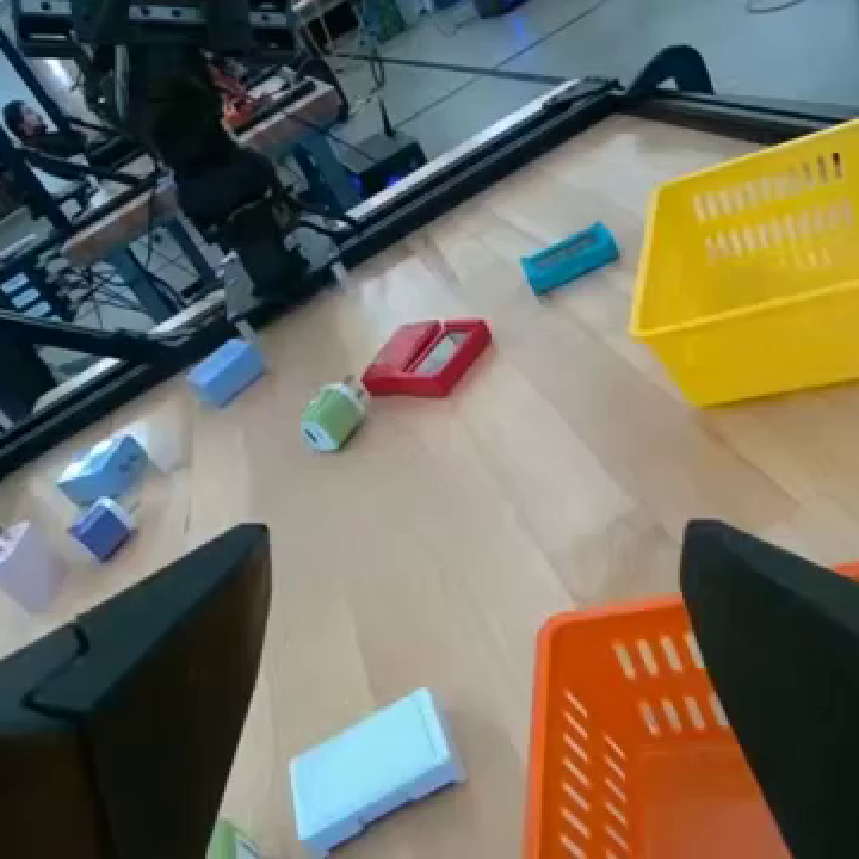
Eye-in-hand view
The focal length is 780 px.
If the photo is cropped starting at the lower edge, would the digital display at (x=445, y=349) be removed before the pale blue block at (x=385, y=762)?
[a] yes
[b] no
[b] no

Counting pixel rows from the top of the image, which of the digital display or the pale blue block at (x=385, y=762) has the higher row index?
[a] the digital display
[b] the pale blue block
[b] the pale blue block

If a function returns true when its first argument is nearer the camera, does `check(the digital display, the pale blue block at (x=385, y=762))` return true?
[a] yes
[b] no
[b] no

